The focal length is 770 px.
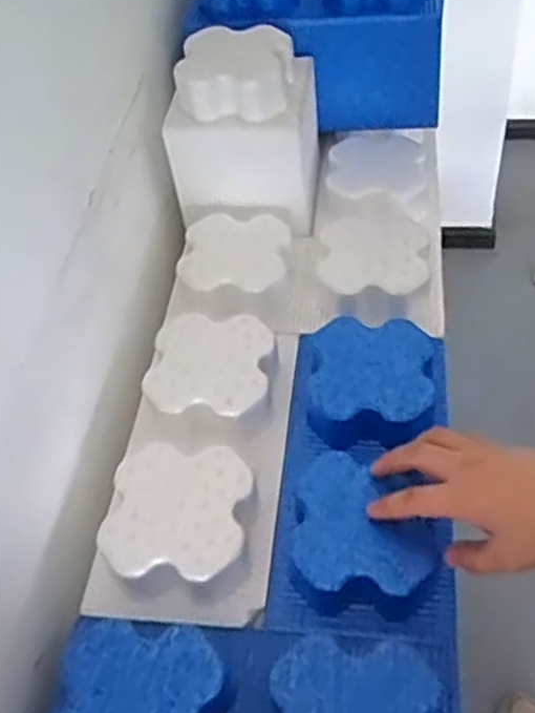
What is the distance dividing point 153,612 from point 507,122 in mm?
1951

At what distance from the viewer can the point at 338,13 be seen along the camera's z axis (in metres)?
0.838

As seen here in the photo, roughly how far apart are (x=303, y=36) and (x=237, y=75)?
15.5cm

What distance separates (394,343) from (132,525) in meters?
0.286

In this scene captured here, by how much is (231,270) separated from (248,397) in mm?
165

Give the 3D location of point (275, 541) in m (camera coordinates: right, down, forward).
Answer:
(0.008, 0.157, 0.678)

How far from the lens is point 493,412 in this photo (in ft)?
7.305

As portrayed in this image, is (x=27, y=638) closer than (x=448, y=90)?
Yes

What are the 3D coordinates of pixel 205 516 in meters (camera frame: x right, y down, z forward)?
(-0.050, 0.127, 0.638)

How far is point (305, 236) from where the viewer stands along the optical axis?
2.909ft

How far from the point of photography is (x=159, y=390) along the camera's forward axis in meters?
0.723

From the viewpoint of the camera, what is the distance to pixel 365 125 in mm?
943

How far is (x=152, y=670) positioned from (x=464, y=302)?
5.566 ft

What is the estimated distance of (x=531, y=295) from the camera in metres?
2.084

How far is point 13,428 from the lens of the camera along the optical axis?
26.76 inches

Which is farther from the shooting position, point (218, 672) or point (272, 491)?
point (272, 491)

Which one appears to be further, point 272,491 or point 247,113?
point 247,113

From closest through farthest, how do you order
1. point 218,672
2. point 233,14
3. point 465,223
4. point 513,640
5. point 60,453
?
point 218,672 → point 60,453 → point 233,14 → point 513,640 → point 465,223

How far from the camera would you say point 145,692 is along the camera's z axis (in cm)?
55.5

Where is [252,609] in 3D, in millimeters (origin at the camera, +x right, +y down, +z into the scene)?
(-11, 201, 637)

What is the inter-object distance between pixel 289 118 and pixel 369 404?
0.321 meters

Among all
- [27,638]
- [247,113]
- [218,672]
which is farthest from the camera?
[247,113]

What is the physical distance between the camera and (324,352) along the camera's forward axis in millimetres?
735
